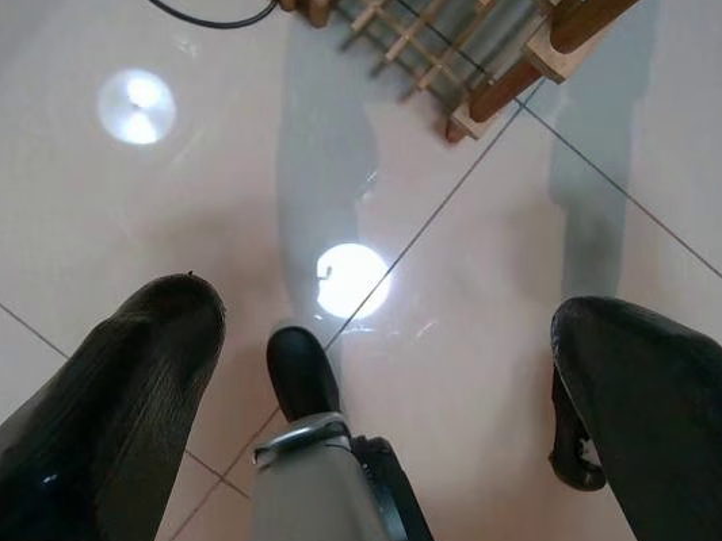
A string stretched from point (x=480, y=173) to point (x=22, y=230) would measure 530 mm.
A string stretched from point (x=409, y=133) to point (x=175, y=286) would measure 593 mm.
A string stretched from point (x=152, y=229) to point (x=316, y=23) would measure 305 mm.
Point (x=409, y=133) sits 654 mm from the camera.
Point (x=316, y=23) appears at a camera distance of 637 mm.
